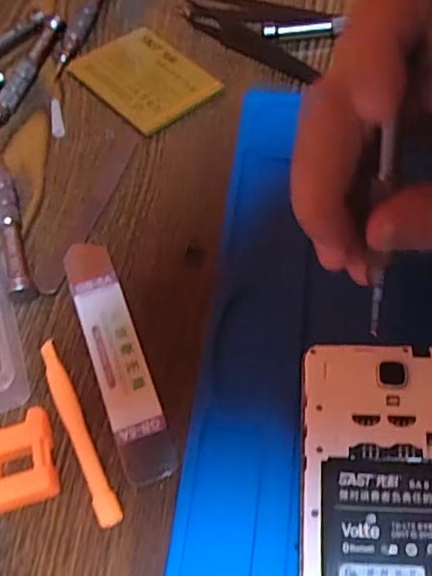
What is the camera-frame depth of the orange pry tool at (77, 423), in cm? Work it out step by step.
Edge pixels: (45, 341), (114, 527)
True size across the line of sight ≈ 7.8 cm
Size in pixels = √((114 - 45)² + (527 - 341)²) = 198 px
Focal length ≈ 570 px
Depth = focal length × true size / size in pixels = 570 × 7.8 / 198 = 22.5 cm
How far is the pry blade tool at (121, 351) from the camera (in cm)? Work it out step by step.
Edge pixels: (78, 244), (156, 481)
True size across the line of sight ≈ 10.6 cm
Size in pixels = √((156 - 78)² + (481 - 244)²) = 250 px
Depth = focal length × true size / size in pixels = 570 × 10.6 / 250 = 24.2 cm
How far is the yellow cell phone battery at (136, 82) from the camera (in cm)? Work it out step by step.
Edge pixels: (68, 68), (222, 88)
True size across the line of sight ≈ 8.9 cm
Size in pixels = √((222 - 68)² + (88 - 68)²) = 155 px
Depth = focal length × true size / size in pixels = 570 × 8.9 / 155 = 32.7 cm
